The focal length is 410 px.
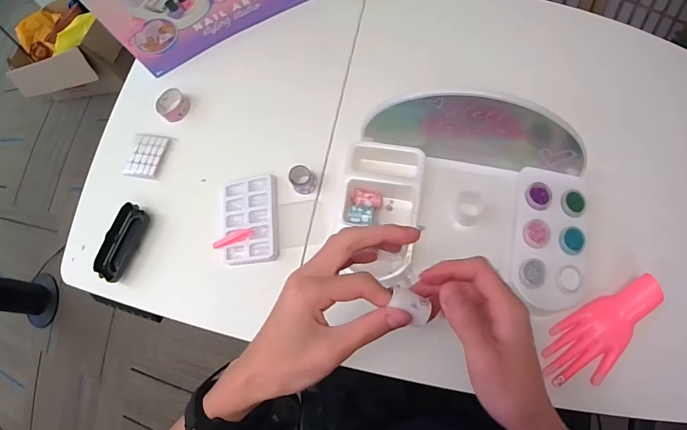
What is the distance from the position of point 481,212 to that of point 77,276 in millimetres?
587

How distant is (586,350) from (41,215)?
2.166 m

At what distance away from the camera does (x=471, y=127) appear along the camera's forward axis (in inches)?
18.15

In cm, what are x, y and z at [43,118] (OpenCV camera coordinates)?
(-162.9, -60.1, 179.6)

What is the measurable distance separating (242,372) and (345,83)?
1.362 ft

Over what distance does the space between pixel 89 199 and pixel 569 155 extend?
2.215 feet

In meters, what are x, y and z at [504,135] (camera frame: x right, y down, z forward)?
(0.189, -0.096, 0.452)

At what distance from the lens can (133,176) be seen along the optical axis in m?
0.569

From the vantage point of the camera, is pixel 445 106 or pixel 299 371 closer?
pixel 299 371

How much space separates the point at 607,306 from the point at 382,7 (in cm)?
52.6

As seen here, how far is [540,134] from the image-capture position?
441 millimetres

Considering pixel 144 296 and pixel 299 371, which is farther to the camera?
pixel 144 296

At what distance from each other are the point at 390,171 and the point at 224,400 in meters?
0.316

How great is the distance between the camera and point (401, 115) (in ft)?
1.522

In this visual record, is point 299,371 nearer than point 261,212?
Yes

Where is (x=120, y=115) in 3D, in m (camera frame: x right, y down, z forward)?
(-0.375, -0.182, 0.617)

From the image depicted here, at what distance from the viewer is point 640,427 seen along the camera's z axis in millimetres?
384

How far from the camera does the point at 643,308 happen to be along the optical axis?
0.373m

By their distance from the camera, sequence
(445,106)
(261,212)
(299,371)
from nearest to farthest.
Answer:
(299,371) → (445,106) → (261,212)

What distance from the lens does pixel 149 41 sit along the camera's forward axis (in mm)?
554

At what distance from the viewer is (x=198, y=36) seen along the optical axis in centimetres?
59.4

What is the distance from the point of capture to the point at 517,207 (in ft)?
1.401

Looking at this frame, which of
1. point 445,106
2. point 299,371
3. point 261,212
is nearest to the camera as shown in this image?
point 299,371
